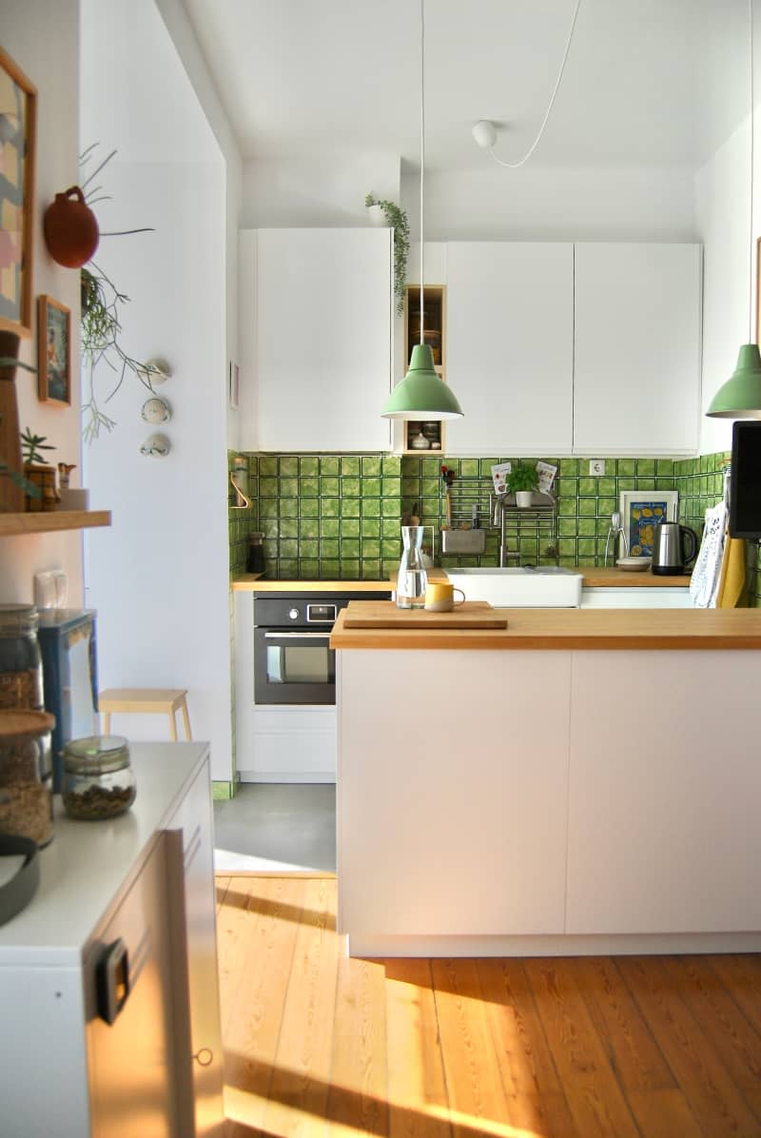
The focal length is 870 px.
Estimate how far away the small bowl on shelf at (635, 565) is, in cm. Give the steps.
Opposite edges: (616, 564), (651, 564)
Actual size: about 18.0 cm
Size in pixels = 651 - 616 = 35 px
Distance = focal length * actual size / size in pixels = 870 * 18.0 / 35 = 447.4 cm
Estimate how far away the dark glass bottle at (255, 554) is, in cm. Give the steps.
Opposite edges: (255, 533), (255, 575)
Actual size: about 21.2 cm
Size in pixels = 575 - 533 = 42 px
Distance = focal length * actual size / size in pixels = 870 * 21.2 / 42 = 439.1 cm
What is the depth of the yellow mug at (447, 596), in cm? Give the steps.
Opposite edges: (424, 597), (465, 597)
Actual size: about 12.1 cm
Size in pixels = 465 - 424 = 41 px
Distance = focal length * actual size / size in pixels = 870 * 12.1 / 41 = 256.8 cm
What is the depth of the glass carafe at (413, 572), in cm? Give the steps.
Opposite edges: (417, 526), (408, 608)
Actual size: about 25.8 cm
Size in pixels = sqrt((417 - 408)^2 + (608 - 526)^2) = 82 px
Distance = focal length * actual size / size in pixels = 870 * 25.8 / 82 = 273.7 cm
